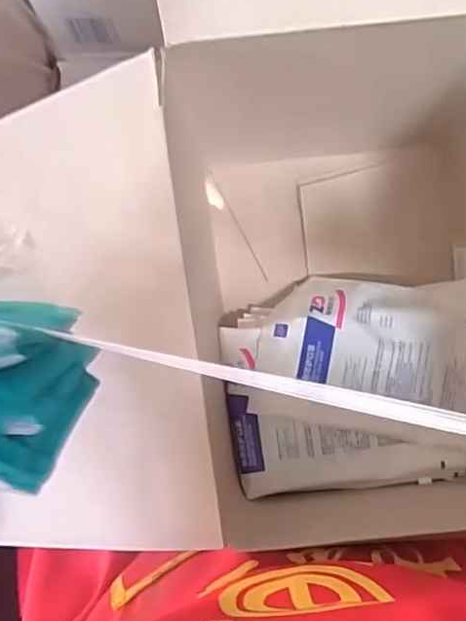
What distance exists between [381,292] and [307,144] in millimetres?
132

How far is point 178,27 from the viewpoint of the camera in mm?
321

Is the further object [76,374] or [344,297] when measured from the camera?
[344,297]

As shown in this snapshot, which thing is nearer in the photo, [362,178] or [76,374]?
[76,374]

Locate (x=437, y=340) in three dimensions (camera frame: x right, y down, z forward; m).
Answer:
(0.157, 0.024, 0.429)

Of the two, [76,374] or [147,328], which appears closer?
[76,374]

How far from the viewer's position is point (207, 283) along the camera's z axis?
491 mm

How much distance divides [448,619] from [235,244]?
363mm

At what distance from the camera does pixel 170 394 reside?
314 millimetres

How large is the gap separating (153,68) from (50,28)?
52.2cm

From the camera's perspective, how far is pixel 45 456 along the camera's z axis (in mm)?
218

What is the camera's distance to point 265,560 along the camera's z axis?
1.040ft

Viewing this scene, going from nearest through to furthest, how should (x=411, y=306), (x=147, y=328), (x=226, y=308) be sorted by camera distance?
(x=147, y=328), (x=411, y=306), (x=226, y=308)

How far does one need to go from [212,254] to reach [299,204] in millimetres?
82

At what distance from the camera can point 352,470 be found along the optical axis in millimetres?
416

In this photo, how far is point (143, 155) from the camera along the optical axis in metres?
0.33

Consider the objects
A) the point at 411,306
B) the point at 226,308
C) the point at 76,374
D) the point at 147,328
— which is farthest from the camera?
the point at 226,308

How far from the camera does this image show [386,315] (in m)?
0.44

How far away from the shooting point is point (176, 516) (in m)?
0.31

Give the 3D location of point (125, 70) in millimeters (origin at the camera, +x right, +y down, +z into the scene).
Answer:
(-51, -115, 331)

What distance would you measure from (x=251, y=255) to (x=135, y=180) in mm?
185

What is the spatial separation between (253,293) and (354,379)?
11.9cm

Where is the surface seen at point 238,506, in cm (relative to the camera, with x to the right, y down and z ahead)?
(0.4, 14.6, 40.5)
